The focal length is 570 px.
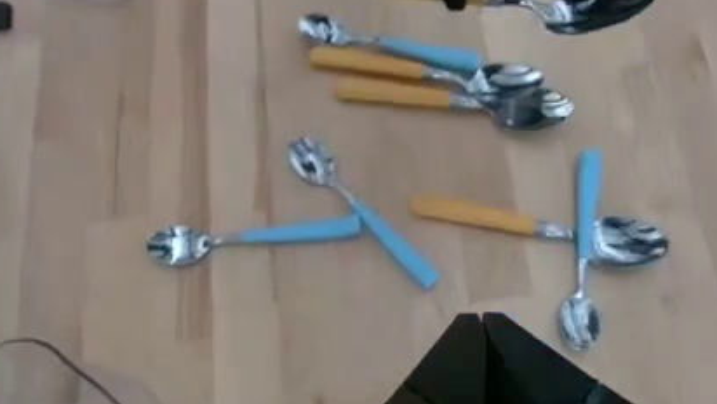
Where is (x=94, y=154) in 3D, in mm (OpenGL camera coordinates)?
(-207, 37, -475)

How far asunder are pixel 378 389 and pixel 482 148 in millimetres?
202

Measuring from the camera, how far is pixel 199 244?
43.0cm

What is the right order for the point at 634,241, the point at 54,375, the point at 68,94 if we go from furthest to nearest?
the point at 68,94 > the point at 54,375 > the point at 634,241

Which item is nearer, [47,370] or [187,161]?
[47,370]

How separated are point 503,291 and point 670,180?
0.164 meters

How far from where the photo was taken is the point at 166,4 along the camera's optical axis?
52.3cm

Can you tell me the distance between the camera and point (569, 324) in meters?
0.377

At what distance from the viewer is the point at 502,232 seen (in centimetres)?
41.9

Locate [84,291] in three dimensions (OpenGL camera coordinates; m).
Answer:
(-0.200, -0.067, -0.434)

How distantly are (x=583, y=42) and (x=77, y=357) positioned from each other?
0.468m

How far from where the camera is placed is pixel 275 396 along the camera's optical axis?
1.287 ft

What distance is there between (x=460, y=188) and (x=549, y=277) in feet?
0.315

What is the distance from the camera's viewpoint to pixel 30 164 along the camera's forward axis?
0.477m

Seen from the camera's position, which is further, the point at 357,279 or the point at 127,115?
the point at 127,115

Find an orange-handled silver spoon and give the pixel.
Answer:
(561, 2)

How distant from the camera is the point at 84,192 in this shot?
1.521ft

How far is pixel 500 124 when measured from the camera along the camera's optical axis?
448 millimetres
